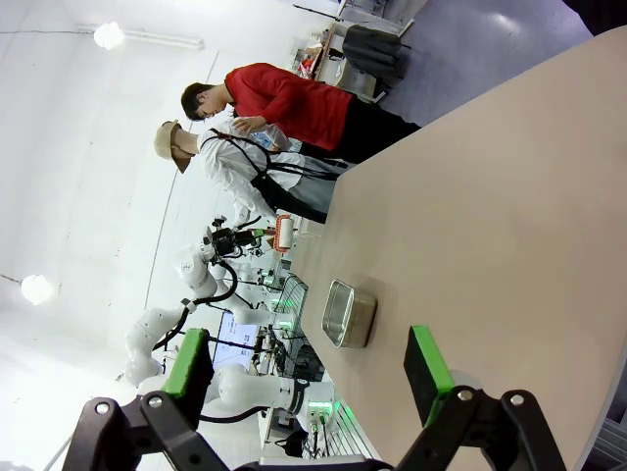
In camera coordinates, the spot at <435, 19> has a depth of 112 in.
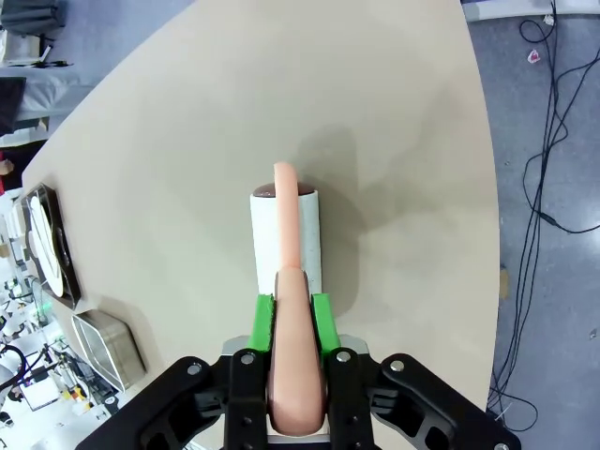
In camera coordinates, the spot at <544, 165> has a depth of 30 in.
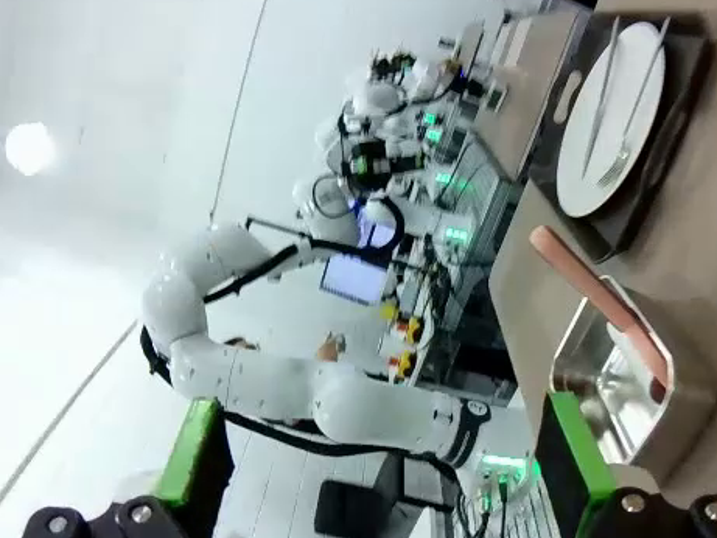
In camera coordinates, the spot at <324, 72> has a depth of 168 in.
